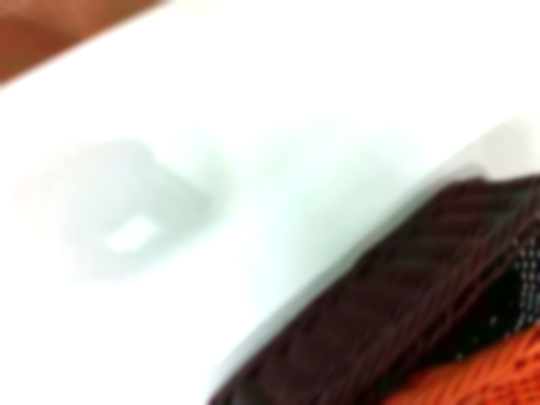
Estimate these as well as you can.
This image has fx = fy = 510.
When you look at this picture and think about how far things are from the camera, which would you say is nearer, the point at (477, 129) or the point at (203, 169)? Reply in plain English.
Of the point at (477, 129) and the point at (203, 169), the one in front from the camera's view is the point at (203, 169).
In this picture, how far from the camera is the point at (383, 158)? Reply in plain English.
From where the picture was taken, the point at (383, 158) is about 312 mm away.
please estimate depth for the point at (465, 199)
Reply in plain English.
Along the camera's viewing axis, the point at (465, 199) is 309 mm out.
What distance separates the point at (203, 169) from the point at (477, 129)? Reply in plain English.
The 3D distance between the point at (203, 169) and the point at (477, 129) comes to 207 mm.
